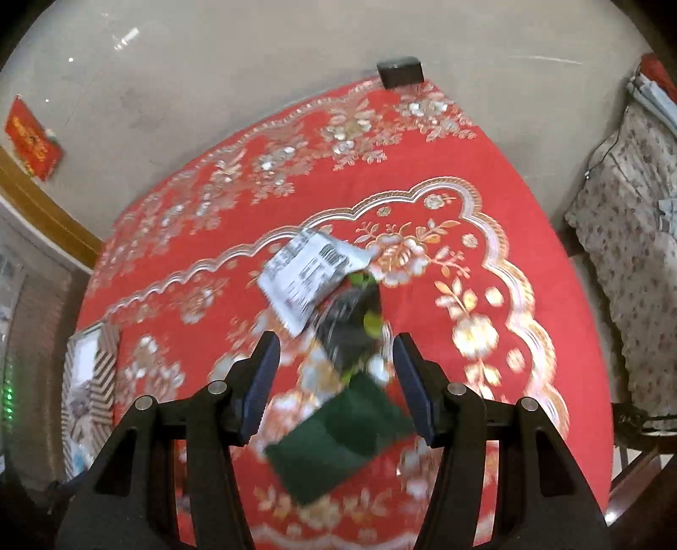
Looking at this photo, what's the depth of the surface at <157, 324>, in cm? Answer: 25.1 centimetres.
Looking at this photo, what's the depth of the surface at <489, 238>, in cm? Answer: 16.4 centimetres.
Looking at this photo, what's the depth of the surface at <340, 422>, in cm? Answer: 13.8 centimetres.
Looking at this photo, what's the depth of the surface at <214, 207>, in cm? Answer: 31.0 centimetres.
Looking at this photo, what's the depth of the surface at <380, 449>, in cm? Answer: 12.4 centimetres.
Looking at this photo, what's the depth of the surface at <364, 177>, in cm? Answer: 23.6 centimetres.
